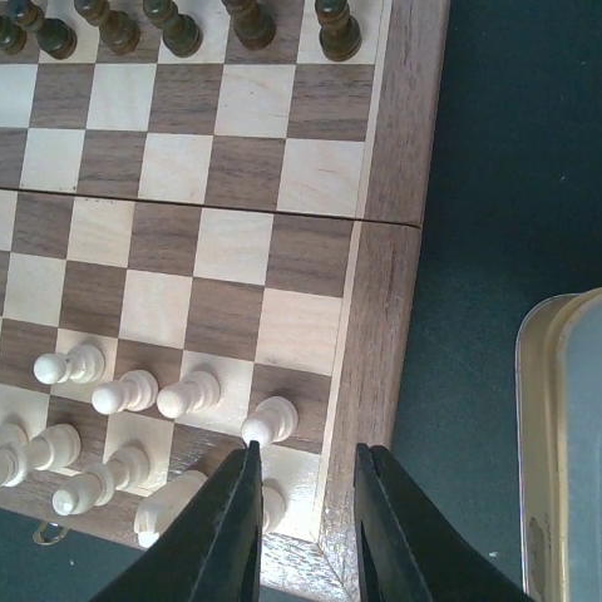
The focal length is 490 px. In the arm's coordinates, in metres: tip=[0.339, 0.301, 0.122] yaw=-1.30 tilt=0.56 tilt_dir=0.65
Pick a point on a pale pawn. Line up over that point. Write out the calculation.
Pale pawn: pixel (132, 394)
Going straight down, the gripper lands at: (358, 409)
Error right in the picture ≈ -0.084 m
Error up in the picture ≈ 0.005 m
Picture right, in the arm's axes = (cos(yaw), sin(yaw)) = (cos(-1.30), sin(-1.30)) = (0.267, -0.964)
Picture up, in the arm's axes = (-sin(yaw), cos(yaw)) = (0.964, 0.267)
Move = error right × picture right + error up × picture up = -0.084 × (0.267, -0.964) + 0.005 × (0.964, 0.267) = (-0.018, 0.082) m
Goal = tip + move = (0.339, 0.301) + (-0.018, 0.082) = (0.321, 0.383) m
Length of the move = √((-0.018)² + 0.082²) = 0.084 m
Lined up to begin with (within 0.02 m)? 0.084 ≥ 0.02, so no
